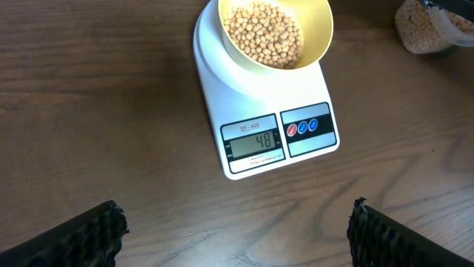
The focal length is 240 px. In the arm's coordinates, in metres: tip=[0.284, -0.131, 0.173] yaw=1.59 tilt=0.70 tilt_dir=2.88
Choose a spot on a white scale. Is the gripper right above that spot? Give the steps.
White scale: pixel (272, 113)
Spot straight below the gripper: (199, 198)
Error right in the image ≈ 0.077 m
Error up in the image ≈ 0.096 m
Image right, in the arm's axes = (cos(yaw), sin(yaw)) = (cos(1.59), sin(1.59)) = (-0.019, 1.000)
Image up, in the arm's axes = (-sin(yaw), cos(yaw)) = (-1.000, -0.019)
Move = error right × image right + error up × image up = 0.077 × (-0.019, 1.000) + 0.096 × (-1.000, -0.019) = (-0.097, 0.075) m
New position = tip + move = (0.284, -0.131) + (-0.097, 0.075) = (0.187, -0.056) m
Length of the move = √((-0.097)² + 0.075²) = 0.123 m
Lined up (within 0.02 m)? 0.123 ≥ 0.02, so no
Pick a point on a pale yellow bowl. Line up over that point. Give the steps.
Pale yellow bowl: pixel (309, 12)
Spot straight below the gripper: (199, 198)
Error right in the image ≈ 0.106 m
Error up in the image ≈ 0.202 m
Image right, in the arm's axes = (cos(yaw), sin(yaw)) = (cos(1.59), sin(1.59)) = (-0.019, 1.000)
Image up, in the arm's axes = (-sin(yaw), cos(yaw)) = (-1.000, -0.019)
Move = error right × image right + error up × image up = 0.106 × (-0.019, 1.000) + 0.202 × (-1.000, -0.019) = (-0.204, 0.102) m
New position = tip + move = (0.284, -0.131) + (-0.204, 0.102) = (0.080, -0.029) m
Length of the move = √((-0.204)² + 0.102²) = 0.228 m
Lined up before moving (within 0.02 m)? 0.228 ≥ 0.02, so no
